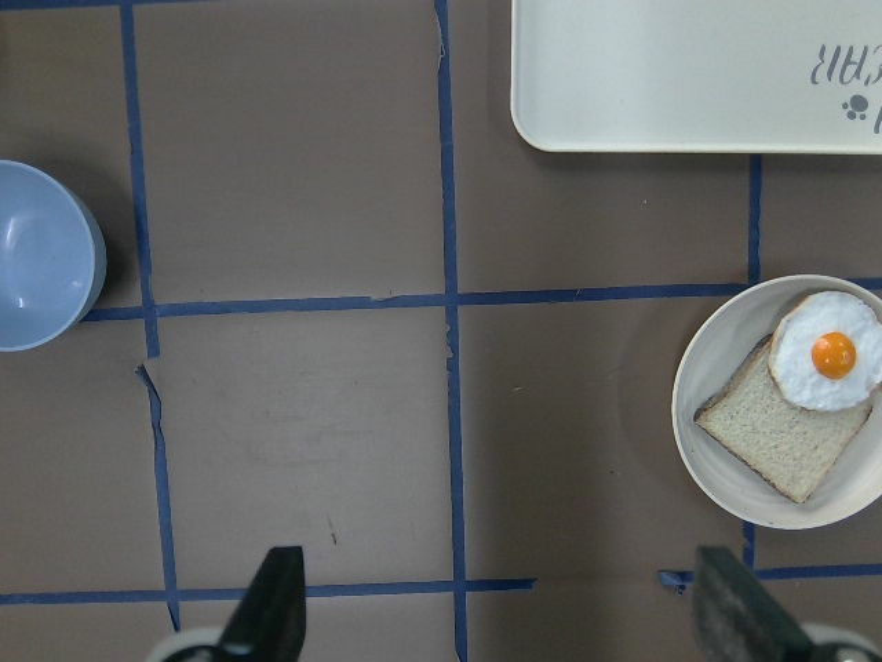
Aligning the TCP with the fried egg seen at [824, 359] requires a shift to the right.
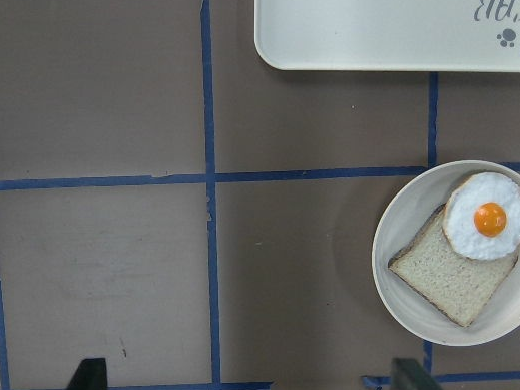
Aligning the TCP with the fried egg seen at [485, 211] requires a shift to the right.
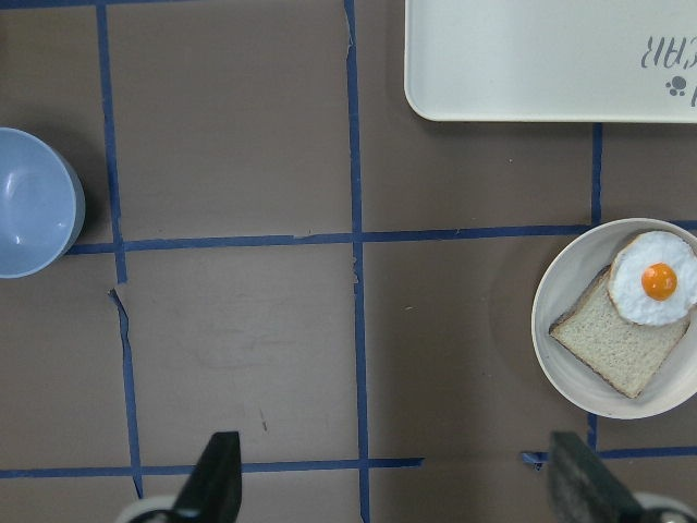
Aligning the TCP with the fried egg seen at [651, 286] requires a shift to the right.
